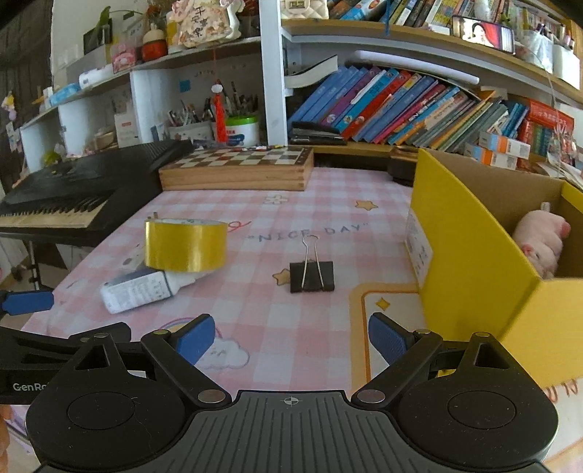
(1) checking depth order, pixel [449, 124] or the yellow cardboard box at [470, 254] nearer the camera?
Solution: the yellow cardboard box at [470, 254]
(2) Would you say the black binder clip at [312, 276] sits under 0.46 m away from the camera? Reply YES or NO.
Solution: YES
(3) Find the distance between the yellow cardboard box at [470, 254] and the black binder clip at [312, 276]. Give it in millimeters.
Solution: roughly 144 mm
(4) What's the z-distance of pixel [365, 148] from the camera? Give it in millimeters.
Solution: roughly 559 mm
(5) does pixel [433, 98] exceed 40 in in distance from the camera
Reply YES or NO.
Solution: NO
